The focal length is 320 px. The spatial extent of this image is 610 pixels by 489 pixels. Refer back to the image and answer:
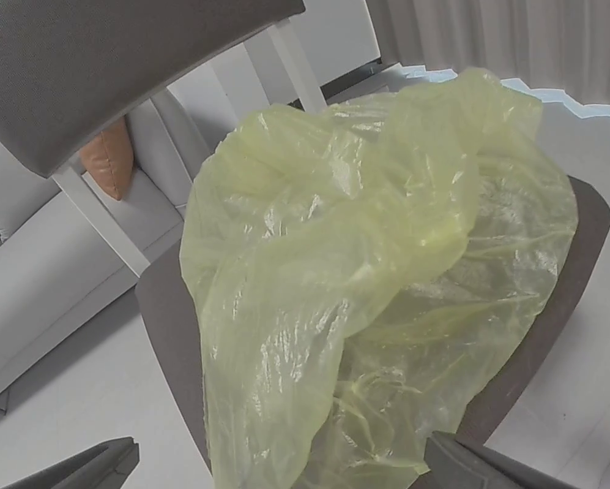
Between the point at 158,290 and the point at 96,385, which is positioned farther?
the point at 96,385

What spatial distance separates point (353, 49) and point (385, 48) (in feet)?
0.700

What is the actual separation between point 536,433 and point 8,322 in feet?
4.452

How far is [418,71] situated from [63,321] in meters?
2.097

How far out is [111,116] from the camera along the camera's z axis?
293 millimetres

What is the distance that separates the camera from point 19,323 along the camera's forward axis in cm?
72.0

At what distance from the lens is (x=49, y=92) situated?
24.2 cm

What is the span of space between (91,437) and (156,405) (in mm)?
252

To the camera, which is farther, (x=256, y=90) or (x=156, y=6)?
(x=256, y=90)

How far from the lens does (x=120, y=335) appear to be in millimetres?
948

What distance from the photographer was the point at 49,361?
3.192ft

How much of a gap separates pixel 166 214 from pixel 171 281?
1.936 feet

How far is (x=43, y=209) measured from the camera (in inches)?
38.37

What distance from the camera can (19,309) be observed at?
714mm

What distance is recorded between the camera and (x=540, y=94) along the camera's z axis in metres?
1.172

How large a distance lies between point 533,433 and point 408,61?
6.315ft

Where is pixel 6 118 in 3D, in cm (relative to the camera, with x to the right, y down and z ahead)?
(-28.7, -13.6, 22.3)

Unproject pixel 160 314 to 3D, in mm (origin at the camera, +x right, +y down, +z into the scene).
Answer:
(-148, 70, 300)

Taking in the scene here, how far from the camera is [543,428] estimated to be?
43.5 cm

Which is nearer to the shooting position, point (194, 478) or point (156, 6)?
point (156, 6)

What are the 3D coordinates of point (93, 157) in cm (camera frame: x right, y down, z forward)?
(-51.7, -23.0, 68.2)

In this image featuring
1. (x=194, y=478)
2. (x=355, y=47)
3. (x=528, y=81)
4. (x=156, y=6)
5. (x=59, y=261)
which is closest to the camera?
(x=156, y=6)

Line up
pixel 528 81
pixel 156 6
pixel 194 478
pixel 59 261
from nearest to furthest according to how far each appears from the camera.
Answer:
1. pixel 156 6
2. pixel 194 478
3. pixel 59 261
4. pixel 528 81
